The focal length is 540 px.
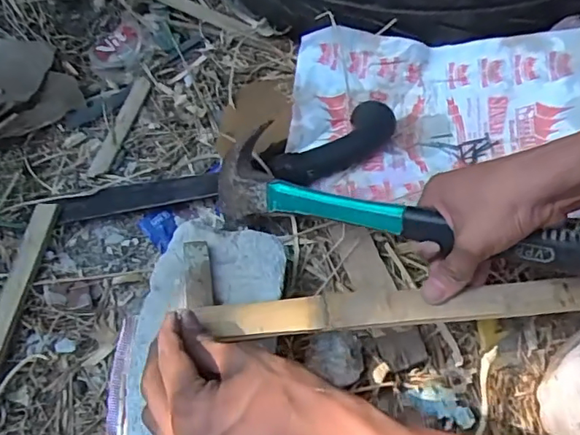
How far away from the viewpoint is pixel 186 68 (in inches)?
25.41

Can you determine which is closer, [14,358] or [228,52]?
[14,358]

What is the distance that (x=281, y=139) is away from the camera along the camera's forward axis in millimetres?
542

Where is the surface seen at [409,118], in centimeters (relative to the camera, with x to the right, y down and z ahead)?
(12.4, -10.2, 55.7)

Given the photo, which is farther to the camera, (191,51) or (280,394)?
(191,51)

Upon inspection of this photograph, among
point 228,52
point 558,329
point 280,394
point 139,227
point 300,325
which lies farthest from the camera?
point 228,52

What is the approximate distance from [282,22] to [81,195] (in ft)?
0.965

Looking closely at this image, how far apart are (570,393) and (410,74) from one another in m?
0.336

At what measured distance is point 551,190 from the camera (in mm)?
345

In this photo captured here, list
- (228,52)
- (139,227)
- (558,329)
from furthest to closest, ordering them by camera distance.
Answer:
1. (228,52)
2. (139,227)
3. (558,329)

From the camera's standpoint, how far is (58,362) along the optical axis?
0.459 metres

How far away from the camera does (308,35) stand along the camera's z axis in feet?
1.794

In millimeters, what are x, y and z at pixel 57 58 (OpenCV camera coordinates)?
(-297, -202, 688)

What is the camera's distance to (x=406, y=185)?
503mm

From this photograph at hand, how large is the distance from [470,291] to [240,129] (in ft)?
0.898

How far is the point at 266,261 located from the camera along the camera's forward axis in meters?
0.434

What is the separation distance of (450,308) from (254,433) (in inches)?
7.23

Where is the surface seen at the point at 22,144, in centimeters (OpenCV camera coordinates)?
(-29.8, -8.2, 60.1)

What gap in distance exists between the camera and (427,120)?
55.6 cm

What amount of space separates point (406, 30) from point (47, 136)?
0.408 meters

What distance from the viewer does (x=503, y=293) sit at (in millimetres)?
403

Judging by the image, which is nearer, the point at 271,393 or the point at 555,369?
the point at 271,393

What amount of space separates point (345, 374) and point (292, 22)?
0.393 metres
